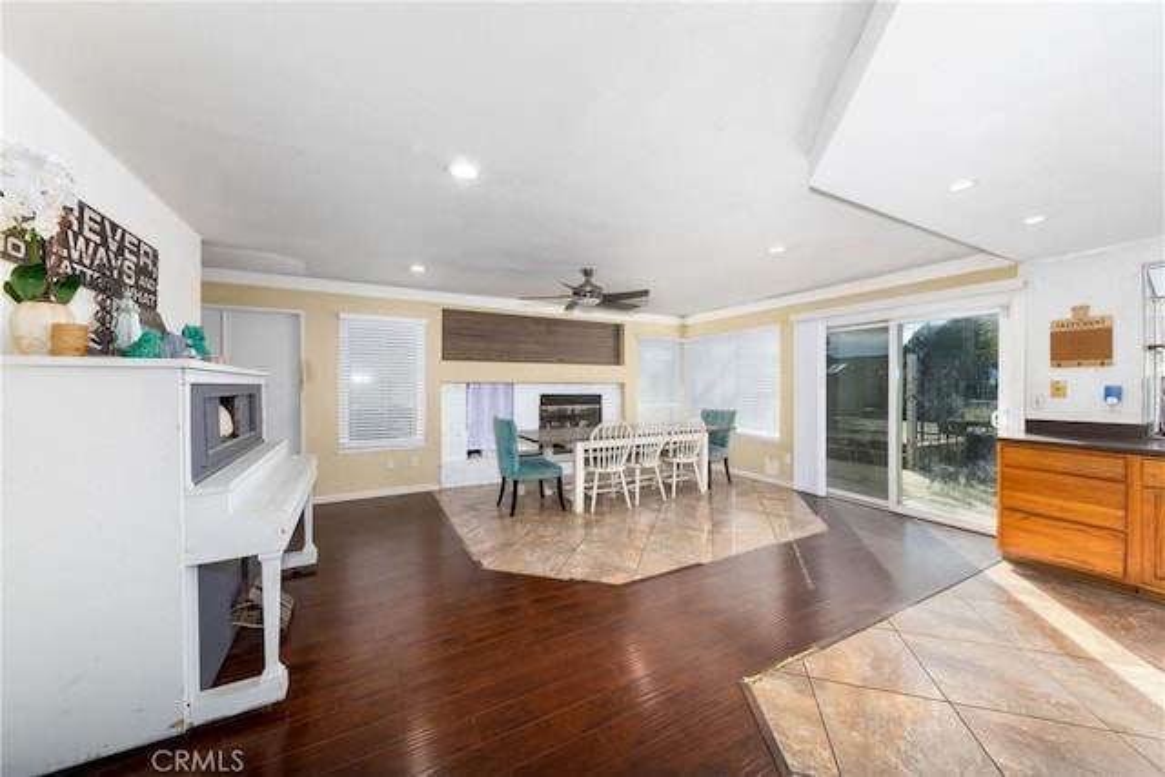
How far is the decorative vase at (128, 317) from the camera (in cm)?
169.1
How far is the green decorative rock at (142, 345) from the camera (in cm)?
163.2
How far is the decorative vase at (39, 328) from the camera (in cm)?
141.4
